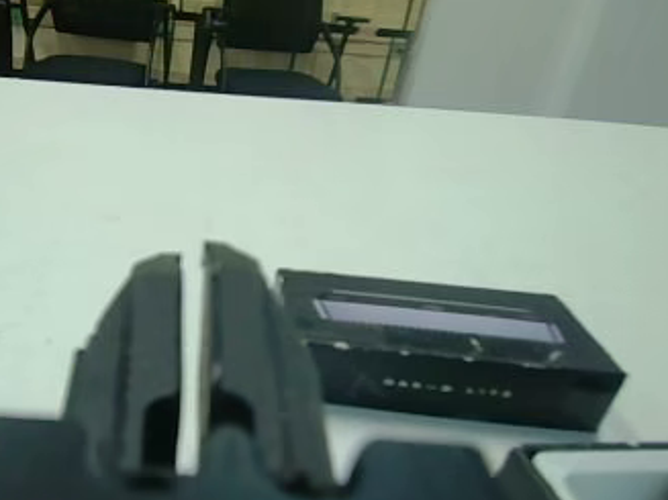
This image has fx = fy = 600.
Which is farther out, the point at <58, 29> or the lid at <456, 343>? -> The point at <58, 29>, it's more distant.
Which is farther out, the point at <280, 143> or the point at <601, 450>? -> The point at <280, 143>, it's more distant.
Which is farther out, the point at <68, 294> or the point at <605, 178>? -> The point at <605, 178>, it's more distant.
Which is farther out, the point at <268, 35> or the point at <440, 347>? -> The point at <268, 35>, it's more distant.
